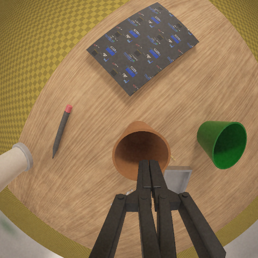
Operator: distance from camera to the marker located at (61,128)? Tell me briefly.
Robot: Estimated at 249 mm.
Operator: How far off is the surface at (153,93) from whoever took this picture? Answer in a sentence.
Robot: It's 239 mm away.
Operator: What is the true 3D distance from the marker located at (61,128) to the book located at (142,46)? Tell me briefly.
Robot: Somewhere around 237 mm.
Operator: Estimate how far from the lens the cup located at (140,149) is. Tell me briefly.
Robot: Estimated at 235 mm.
